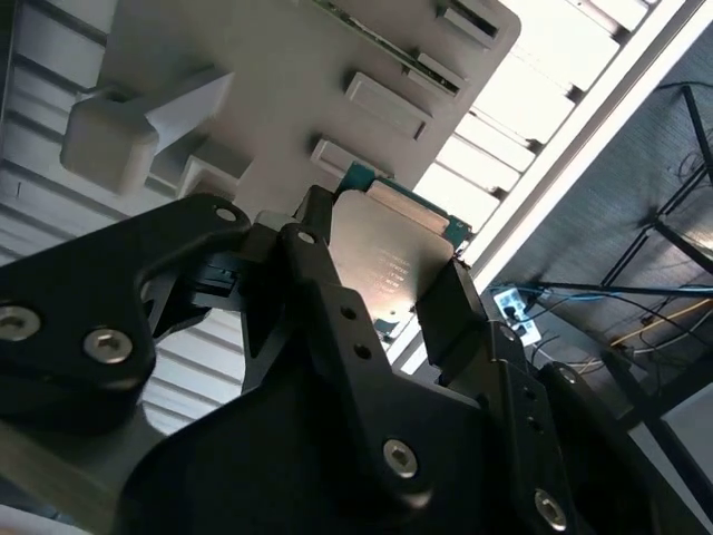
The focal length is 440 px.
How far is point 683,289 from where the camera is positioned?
1212 mm

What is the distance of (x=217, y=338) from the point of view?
0.399 meters

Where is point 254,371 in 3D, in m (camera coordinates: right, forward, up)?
(-0.023, 0.100, -0.024)

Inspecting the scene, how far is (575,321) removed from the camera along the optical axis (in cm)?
137.2

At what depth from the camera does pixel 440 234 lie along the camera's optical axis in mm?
141

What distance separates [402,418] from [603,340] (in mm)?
1579

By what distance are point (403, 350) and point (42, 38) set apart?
1.147ft

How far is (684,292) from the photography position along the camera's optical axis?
116.8 cm

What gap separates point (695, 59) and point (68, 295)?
1351mm

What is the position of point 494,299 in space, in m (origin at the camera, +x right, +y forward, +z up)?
(0.427, 1.351, -0.104)

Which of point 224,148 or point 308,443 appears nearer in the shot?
point 308,443

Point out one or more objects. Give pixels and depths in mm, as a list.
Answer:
- cpu (389, 261): 145 mm
- plate (280, 77): 279 mm

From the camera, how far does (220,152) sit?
290 millimetres

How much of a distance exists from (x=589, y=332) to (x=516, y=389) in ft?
4.934

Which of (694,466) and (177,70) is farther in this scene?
(694,466)

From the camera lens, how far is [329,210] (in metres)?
0.132

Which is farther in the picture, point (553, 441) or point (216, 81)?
point (216, 81)

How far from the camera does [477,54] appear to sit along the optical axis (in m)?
0.268
